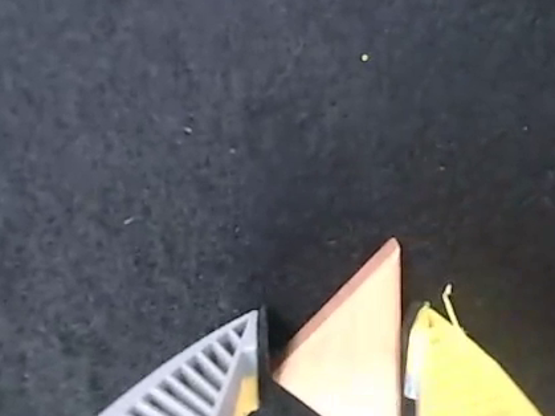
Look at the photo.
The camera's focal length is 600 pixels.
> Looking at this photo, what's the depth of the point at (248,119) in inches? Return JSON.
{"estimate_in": 4.1}
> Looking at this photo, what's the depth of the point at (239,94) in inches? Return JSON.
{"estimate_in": 4.1}
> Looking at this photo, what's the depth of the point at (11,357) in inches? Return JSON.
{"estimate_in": 4.6}
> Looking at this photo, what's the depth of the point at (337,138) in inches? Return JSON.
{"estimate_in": 4.1}
